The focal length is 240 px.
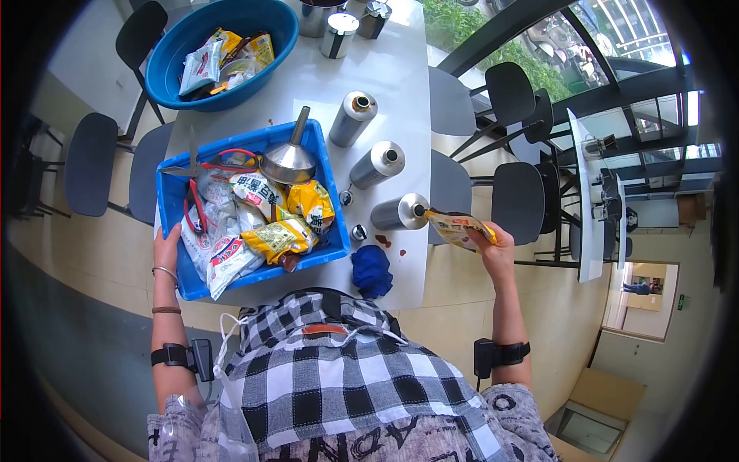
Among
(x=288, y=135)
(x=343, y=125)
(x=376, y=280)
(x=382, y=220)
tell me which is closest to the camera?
(x=288, y=135)

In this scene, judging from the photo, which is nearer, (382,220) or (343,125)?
(343,125)

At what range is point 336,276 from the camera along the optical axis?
1.728 ft

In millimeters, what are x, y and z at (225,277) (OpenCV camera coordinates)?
(-240, 75, 338)

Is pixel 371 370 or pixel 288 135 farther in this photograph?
pixel 288 135

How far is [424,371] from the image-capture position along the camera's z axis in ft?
0.629

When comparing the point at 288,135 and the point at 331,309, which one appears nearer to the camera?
the point at 331,309

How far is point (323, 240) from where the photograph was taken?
48.8 centimetres

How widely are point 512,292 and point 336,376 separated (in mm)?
304

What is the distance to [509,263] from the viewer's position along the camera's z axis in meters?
0.333

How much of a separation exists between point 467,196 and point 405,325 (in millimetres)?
1185

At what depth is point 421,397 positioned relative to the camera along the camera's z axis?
6.45 inches

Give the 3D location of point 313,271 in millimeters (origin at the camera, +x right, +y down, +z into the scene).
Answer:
(-122, 87, 508)

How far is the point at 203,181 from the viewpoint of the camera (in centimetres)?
38.1

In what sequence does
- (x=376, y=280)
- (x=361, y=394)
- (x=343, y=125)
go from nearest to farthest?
(x=361, y=394)
(x=343, y=125)
(x=376, y=280)

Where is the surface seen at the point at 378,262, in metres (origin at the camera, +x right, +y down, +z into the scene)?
(0.021, 0.068, 0.517)

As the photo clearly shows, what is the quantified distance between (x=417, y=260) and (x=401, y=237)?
76mm

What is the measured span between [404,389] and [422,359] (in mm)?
42

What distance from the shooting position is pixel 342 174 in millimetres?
546

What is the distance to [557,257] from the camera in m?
1.515

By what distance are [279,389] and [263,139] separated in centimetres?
40.3

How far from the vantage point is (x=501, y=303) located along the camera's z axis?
33.8cm

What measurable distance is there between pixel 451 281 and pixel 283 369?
58.96 inches
